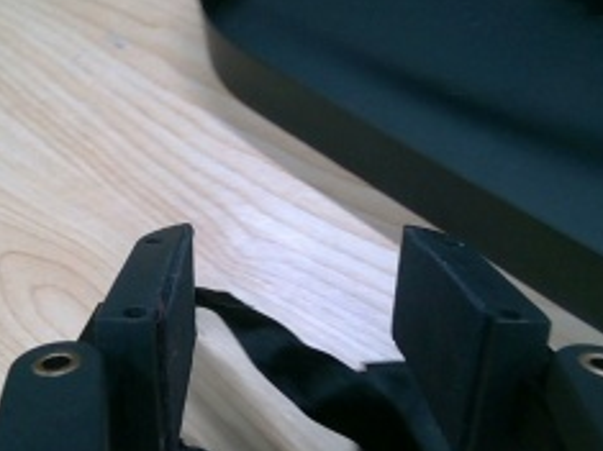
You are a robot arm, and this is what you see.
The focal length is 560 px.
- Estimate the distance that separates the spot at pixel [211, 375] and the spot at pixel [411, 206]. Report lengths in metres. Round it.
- About 0.09 metres
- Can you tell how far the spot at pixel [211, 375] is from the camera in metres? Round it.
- About 0.16 metres
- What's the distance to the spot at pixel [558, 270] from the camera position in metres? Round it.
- About 0.16 metres
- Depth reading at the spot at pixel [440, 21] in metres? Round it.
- About 0.26 metres
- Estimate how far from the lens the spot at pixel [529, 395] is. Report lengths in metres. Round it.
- About 0.08 metres
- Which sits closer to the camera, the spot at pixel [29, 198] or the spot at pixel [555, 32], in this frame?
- The spot at pixel [29, 198]
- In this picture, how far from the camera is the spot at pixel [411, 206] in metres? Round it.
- About 0.19 metres
